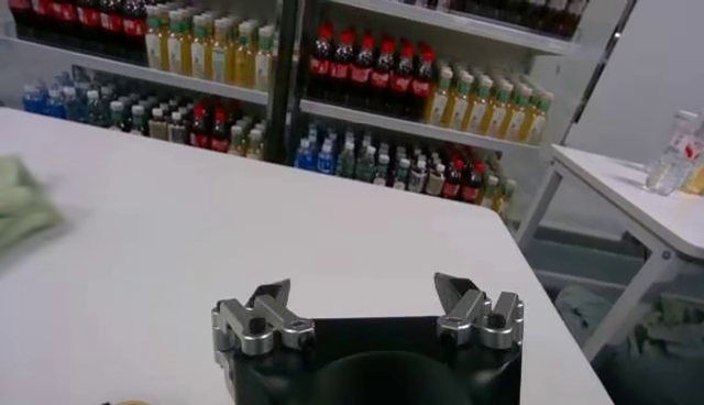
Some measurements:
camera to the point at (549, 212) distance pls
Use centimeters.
about 212.3 centimeters
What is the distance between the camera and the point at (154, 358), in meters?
about 0.283 meters
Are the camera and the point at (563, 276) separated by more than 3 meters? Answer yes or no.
no
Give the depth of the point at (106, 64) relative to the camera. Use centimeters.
about 119.5 centimeters
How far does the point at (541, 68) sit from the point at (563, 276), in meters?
about 0.844 meters
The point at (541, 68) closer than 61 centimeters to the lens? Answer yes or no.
no
